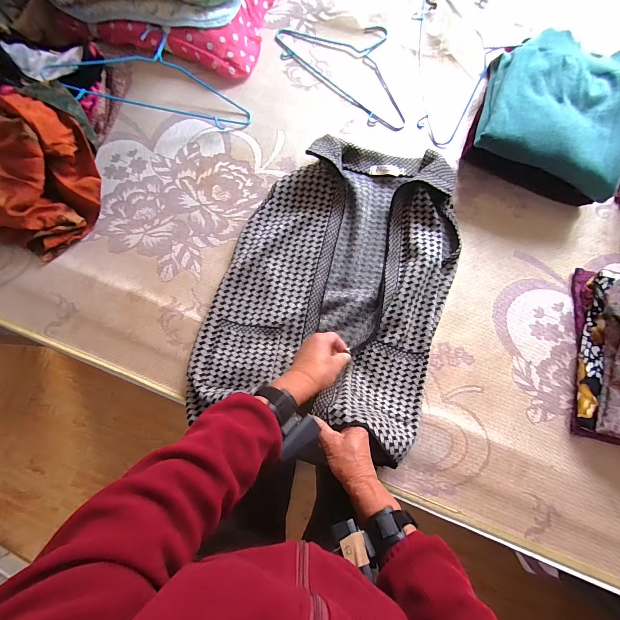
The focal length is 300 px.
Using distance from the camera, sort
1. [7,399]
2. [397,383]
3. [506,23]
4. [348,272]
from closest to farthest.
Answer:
1. [397,383]
2. [348,272]
3. [506,23]
4. [7,399]

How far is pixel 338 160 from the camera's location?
631 millimetres

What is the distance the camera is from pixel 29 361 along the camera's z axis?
127.2 cm

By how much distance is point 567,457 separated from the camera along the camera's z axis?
1.811ft

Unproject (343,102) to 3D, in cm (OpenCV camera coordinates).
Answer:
(8.0, -49.9, 73.4)

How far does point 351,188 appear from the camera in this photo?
2.151 feet

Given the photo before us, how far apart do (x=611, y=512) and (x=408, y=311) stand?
0.502m

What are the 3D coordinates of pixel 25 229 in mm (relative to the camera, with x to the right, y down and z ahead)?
(-565, -161, 605)

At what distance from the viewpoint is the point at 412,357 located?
578mm

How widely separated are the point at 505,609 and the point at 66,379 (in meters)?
2.074

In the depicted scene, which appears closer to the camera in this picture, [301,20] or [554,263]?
[554,263]

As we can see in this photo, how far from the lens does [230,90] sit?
2.450 feet

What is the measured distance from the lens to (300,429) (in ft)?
1.325

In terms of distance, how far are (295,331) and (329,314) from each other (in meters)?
0.077

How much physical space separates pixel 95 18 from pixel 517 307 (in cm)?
118.5

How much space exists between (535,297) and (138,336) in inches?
32.05

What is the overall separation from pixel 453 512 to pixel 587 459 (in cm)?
26.3

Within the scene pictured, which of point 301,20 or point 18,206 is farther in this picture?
point 301,20

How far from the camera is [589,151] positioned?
580 millimetres

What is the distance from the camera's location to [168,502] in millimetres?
261

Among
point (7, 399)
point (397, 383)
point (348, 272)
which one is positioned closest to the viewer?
point (397, 383)

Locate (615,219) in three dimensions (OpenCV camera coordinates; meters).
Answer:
(0.655, -0.195, 0.651)

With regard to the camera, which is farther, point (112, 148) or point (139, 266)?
point (112, 148)
